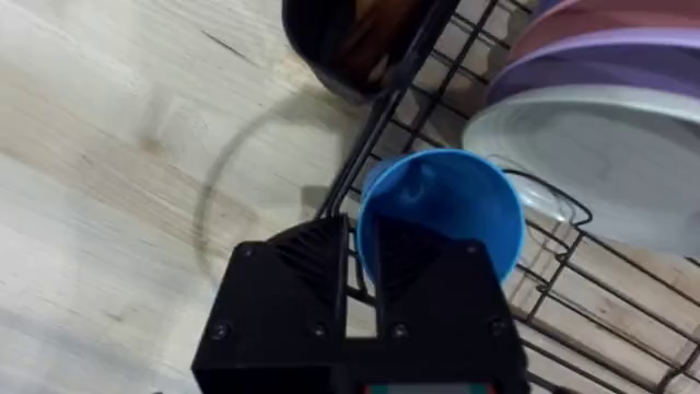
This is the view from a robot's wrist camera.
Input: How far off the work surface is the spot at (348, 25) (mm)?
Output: 77 mm
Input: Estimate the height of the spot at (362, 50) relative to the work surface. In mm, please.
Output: 81 mm
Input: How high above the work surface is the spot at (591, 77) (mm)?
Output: 126 mm
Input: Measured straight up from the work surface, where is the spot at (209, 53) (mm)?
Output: 0 mm
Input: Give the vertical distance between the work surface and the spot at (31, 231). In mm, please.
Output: 0 mm
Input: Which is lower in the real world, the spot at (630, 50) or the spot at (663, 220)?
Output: the spot at (663, 220)
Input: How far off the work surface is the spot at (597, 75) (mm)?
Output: 127 mm
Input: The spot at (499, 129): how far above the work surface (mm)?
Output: 54 mm
